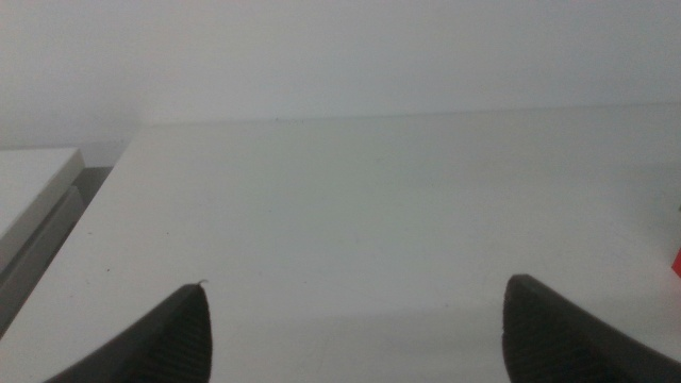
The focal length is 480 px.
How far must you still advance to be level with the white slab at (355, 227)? About 286 mm.
